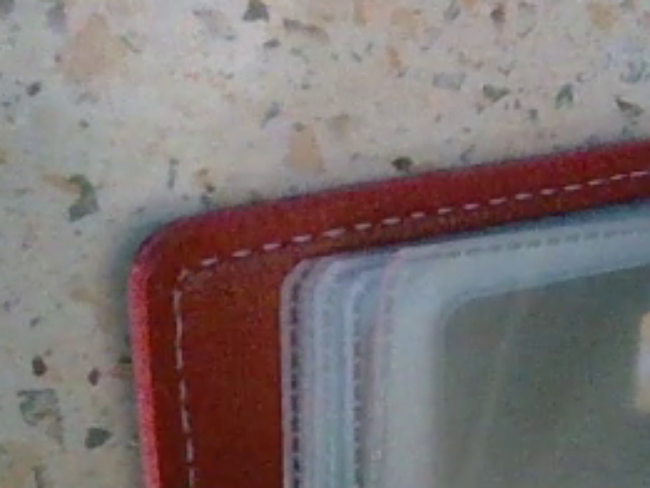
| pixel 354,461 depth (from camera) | 8.9 centimeters. |
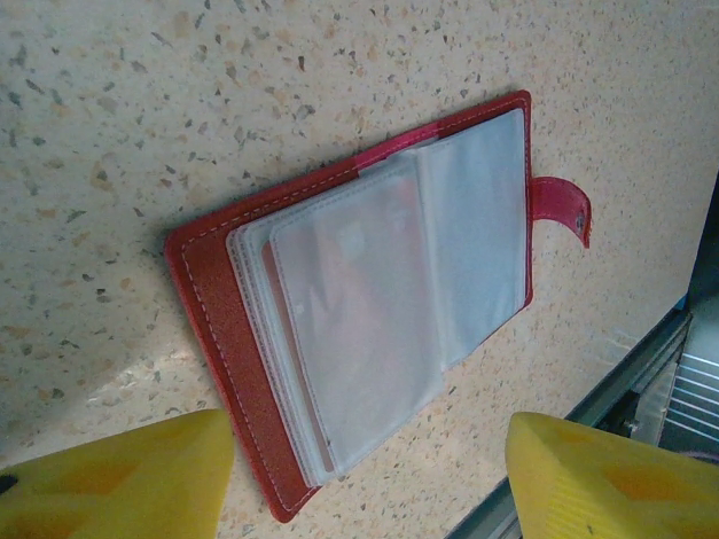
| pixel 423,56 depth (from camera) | 14.4 centimeters. |
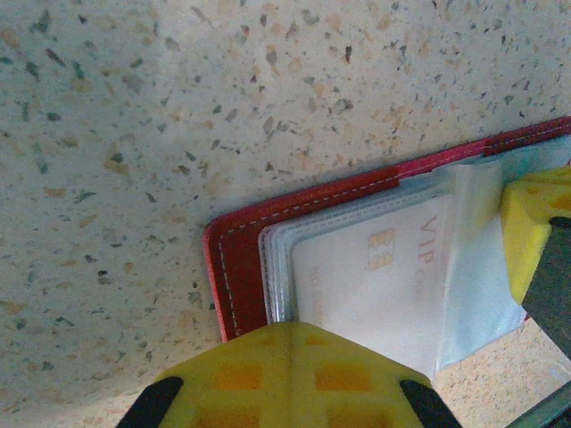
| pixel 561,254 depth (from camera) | 9.4 centimeters. |
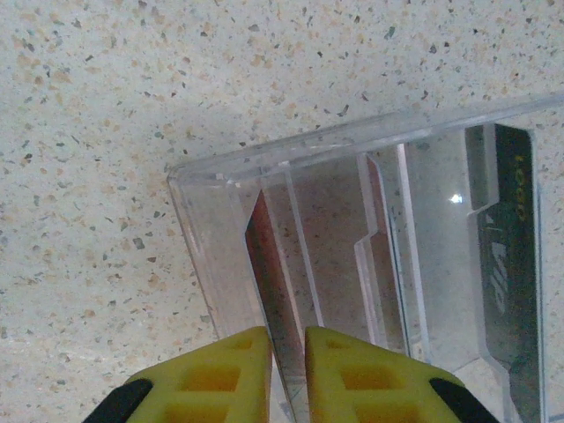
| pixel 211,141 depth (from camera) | 12.5 centimeters. |
